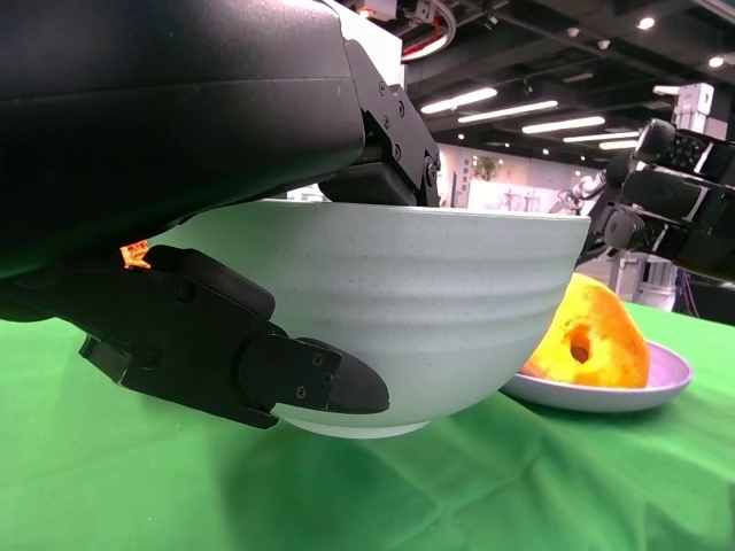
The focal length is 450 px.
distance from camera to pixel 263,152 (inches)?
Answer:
3.3in.
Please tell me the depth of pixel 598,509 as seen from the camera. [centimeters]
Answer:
20.4cm.
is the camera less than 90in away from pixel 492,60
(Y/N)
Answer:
N.
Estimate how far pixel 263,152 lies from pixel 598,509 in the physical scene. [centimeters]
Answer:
21.6cm.
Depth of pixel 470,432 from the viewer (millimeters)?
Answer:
275mm.
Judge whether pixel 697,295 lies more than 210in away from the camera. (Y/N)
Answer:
N.
